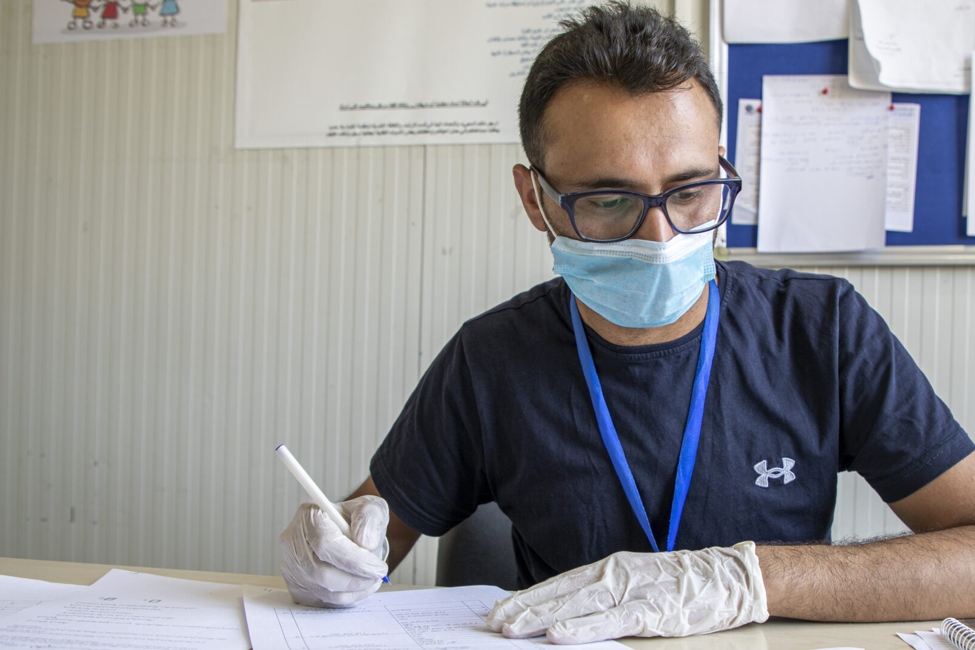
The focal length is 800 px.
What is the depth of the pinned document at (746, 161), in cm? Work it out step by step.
Endpoints: (749, 98), (744, 224)
Real size ≈ 29.5 cm
Size in pixels = √((749 - 744)² + (224 - 98)²) = 126 px
Depth = focal length · real size / size in pixels = 800 · 29.5 / 126 = 187.3 cm
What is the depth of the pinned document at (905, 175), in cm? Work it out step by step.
Endpoints: (905, 103), (897, 230)
Real size ≈ 28.9 cm
Size in pixels = √((905 - 897)² + (230 - 103)²) = 127 px
Depth = focal length · real size / size in pixels = 800 · 28.9 / 127 = 182.0 cm
